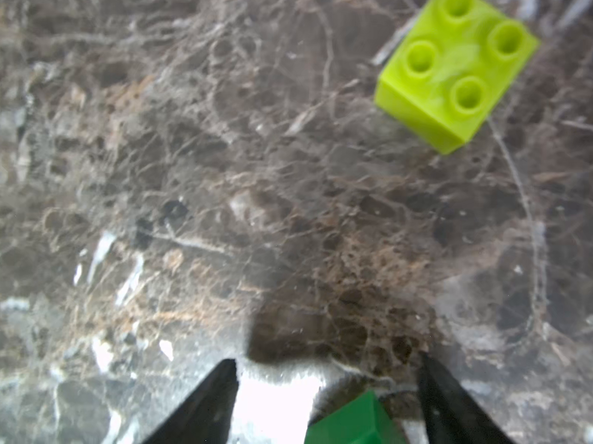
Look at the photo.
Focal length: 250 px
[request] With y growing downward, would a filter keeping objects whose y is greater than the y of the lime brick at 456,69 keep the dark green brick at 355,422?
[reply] Yes
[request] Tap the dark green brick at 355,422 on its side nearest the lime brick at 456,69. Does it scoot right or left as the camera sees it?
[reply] Left
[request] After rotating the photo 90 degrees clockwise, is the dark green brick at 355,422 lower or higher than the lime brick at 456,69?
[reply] Higher
